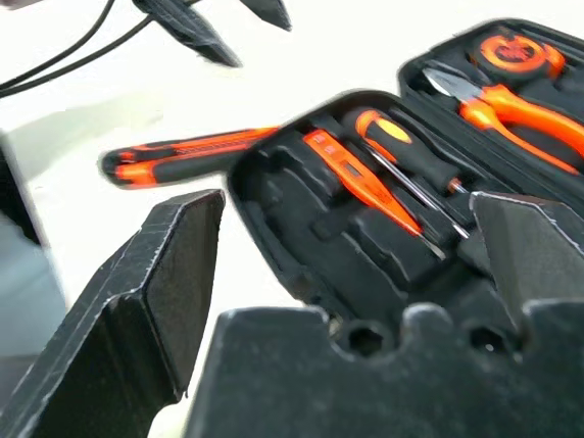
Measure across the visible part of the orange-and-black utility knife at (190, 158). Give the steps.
True size ~ 3.0 cm
Edge pixels: (187, 139), (193, 178)
Size in the image = sqrt((193 - 187)**2 + (178 - 139)**2) = 39 px
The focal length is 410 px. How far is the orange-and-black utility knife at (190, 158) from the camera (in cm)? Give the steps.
Depth = focal length * true size / size in the image = 410 * 3.0 / 39 = 31.5 cm
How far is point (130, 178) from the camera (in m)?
0.29
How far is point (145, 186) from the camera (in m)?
0.30
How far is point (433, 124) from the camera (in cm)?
26.8
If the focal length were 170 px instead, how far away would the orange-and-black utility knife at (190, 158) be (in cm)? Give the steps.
Depth = focal length * true size / size in the image = 170 * 3.0 / 39 = 13.1 cm
